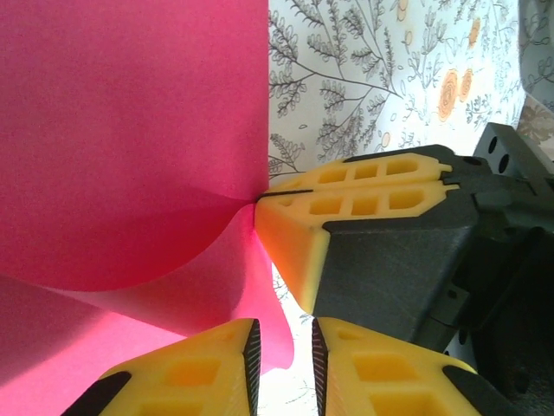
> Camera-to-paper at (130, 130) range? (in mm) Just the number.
83
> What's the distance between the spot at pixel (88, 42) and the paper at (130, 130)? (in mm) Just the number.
20
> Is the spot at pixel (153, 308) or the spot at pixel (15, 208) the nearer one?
spot at pixel (15, 208)
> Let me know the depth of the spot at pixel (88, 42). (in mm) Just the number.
71
